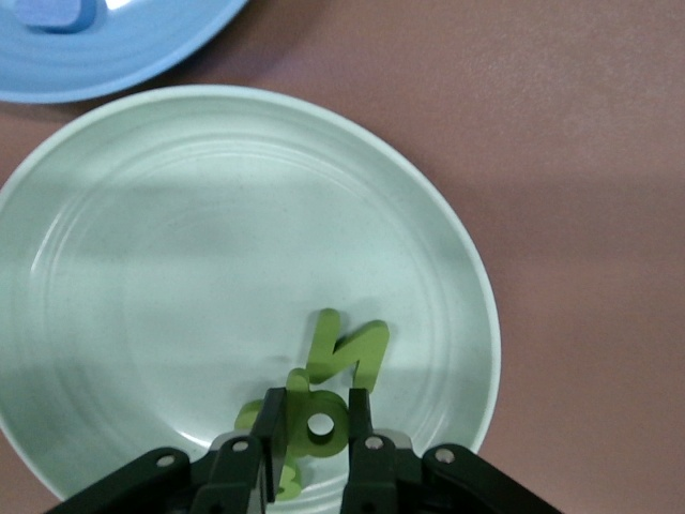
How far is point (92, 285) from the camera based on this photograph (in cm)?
17.0

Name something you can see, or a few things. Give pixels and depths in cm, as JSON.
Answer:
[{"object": "green plate", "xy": [161, 267], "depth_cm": 17.0}]

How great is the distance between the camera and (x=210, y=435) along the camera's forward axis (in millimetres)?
190

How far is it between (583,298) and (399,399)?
0.286 ft

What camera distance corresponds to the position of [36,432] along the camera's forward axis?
0.566 feet

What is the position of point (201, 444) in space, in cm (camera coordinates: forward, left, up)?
(19.1, 6.7, -8.7)

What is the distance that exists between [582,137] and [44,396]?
0.240m

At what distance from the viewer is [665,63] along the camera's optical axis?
145 mm

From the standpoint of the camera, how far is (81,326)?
17.4cm

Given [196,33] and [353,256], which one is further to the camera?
[353,256]

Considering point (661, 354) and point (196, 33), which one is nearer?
point (196, 33)

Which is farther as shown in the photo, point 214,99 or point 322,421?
point 322,421

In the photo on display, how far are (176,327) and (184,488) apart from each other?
8.3 cm

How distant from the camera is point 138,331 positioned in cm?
17.8

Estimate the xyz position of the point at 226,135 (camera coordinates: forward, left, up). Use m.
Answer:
(0.148, 0.042, 0.044)

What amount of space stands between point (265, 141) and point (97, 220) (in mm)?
75

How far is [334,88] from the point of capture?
0.502ft

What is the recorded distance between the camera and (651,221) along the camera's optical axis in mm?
159
